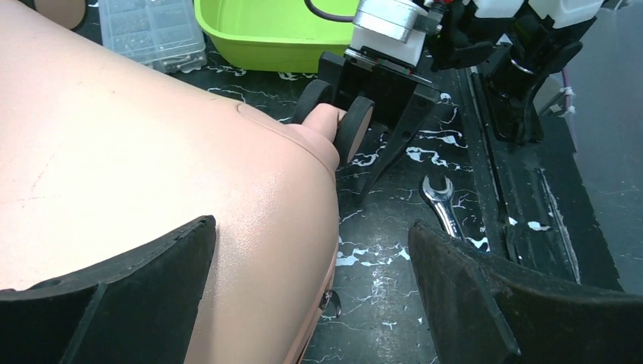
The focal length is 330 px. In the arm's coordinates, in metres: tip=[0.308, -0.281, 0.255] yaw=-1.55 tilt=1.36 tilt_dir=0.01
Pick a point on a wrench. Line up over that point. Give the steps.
Wrench: at (438, 199)
Spot straight below the gripper: (307, 238)
Error right in the picture ≈ 0.176 m
Error up in the picture ≈ 0.124 m
Picture right, in the arm's axes = (cos(yaw), sin(yaw)) = (cos(-1.55), sin(-1.55)) = (0.021, -1.000)
Picture up, in the arm's axes = (-sin(yaw), cos(yaw)) = (1.000, 0.021)
Move = error right × picture right + error up × picture up = 0.176 × (0.021, -1.000) + 0.124 × (1.000, 0.021) = (0.128, -0.173) m
Target = tip + move = (0.308, -0.281) + (0.128, -0.173) = (0.436, -0.454) m
Distance to move = √(0.128² + (-0.173)²) = 0.215 m
Already lined up (within 0.02 m)? 0.215 ≥ 0.02, so no
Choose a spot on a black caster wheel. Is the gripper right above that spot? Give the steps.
Black caster wheel: at (318, 91)
Spot straight below the gripper: (307, 238)
Error right in the picture ≈ 0.008 m
Error up in the picture ≈ 0.131 m
Picture right, in the arm's axes = (cos(yaw), sin(yaw)) = (cos(-1.55), sin(-1.55)) = (0.021, -1.000)
Picture up, in the arm's axes = (-sin(yaw), cos(yaw)) = (1.000, 0.021)
Move = error right × picture right + error up × picture up = 0.008 × (0.021, -1.000) + 0.131 × (1.000, 0.021) = (0.131, -0.005) m
Target = tip + move = (0.308, -0.281) + (0.131, -0.005) = (0.439, -0.286) m
Distance to move = √(0.131² + (-0.005)²) = 0.131 m
Lined up (within 0.02 m)? 0.131 ≥ 0.02, so no
